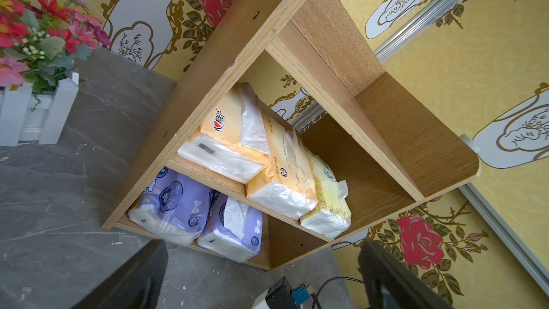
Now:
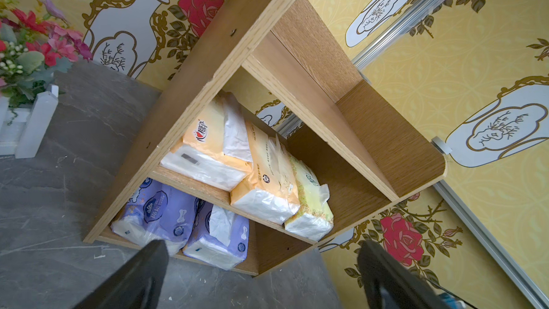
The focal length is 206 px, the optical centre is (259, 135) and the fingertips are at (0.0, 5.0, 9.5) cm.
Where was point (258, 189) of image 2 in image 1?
[275, 182]
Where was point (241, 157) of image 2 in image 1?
[258, 148]
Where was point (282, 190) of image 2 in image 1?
[299, 185]
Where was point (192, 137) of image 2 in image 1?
[210, 126]
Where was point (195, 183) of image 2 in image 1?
[211, 174]
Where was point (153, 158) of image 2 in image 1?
[171, 147]
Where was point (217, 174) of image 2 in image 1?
[234, 165]
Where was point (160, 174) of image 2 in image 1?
[177, 163]
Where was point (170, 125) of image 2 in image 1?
[188, 113]
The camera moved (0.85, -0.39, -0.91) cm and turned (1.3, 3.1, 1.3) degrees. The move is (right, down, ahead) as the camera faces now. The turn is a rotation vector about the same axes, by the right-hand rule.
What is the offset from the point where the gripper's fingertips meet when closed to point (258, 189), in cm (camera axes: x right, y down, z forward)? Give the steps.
Same point in image 1: (275, 182)
Lens distortion: small
With the camera's turn undone = (275, 182) rotated by (-1.3, -3.1, -1.3) degrees = (265, 187)
Parallax in x = 265 - 258 = 7 px, too small to triangulate
Depth ≈ 25.1 cm
Right of the camera ≈ -0.1 cm
Down from the camera ≈ 6.1 cm
From the fingertips = (right, down, depth) - fingertips = (-0.1, 6.1, 25.1) - (0.0, 5.0, 9.5) = (-0.1, 1.1, 15.6) cm
Would the fingertips close on that exact spot? no
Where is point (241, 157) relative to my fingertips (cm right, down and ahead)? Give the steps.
Same point in image 1: (258, 148)
Lens distortion: small
With the camera's turn undone = (258, 148) rotated by (-1.3, -3.1, -1.3) degrees = (247, 153)
Parallax in x = 247 - 241 = 6 px, too small to triangulate
Depth ≈ 24.2 cm
Right of the camera ≈ -2.1 cm
Down from the camera ≈ 2.4 cm
From the fingertips = (right, down, depth) - fingertips = (-2.1, 2.4, 24.2) - (0.0, 5.0, 9.5) = (-2.1, -2.6, 14.7) cm
Would the fingertips close on that exact spot? no
